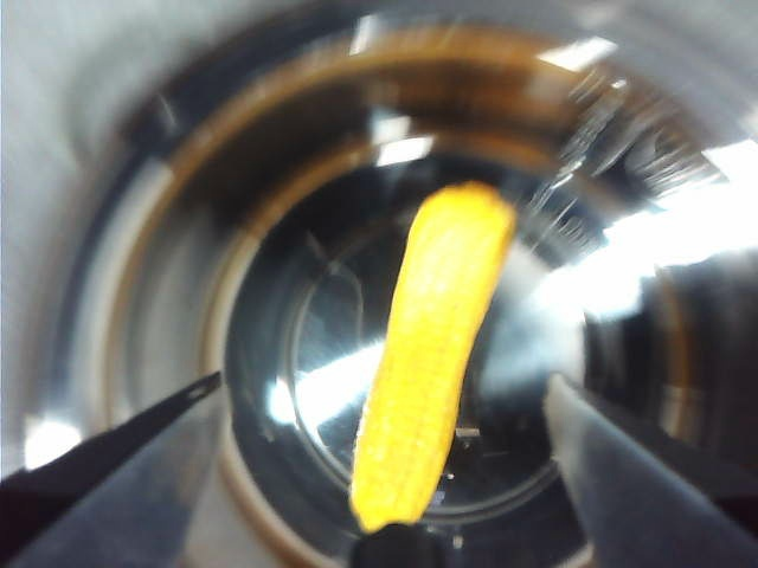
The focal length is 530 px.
How far do I shift left or right to line up with the yellow corn at [437, 356]? Answer in cm.
1.6 centimetres to the right
Along the line the hand is pointing, how far ahead of the fingertips does the yellow corn at [437, 356] lie? Answer in cm.
~4.0 centimetres
